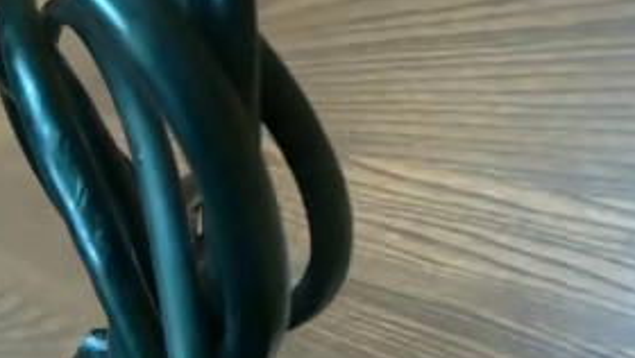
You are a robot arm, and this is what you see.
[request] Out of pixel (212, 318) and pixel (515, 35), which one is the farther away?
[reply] Pixel (515, 35).
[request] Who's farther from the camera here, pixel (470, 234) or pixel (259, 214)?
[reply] Pixel (470, 234).
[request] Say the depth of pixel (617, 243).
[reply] 37.6 centimeters.
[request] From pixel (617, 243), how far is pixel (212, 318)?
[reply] 33.5 centimeters.
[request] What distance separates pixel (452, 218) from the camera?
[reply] 41.9 centimeters.
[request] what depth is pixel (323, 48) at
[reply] 51.2 centimeters.
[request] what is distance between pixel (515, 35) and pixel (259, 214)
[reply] 40.1 centimeters.
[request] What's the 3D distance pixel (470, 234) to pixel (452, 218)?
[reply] 1.4 centimeters.
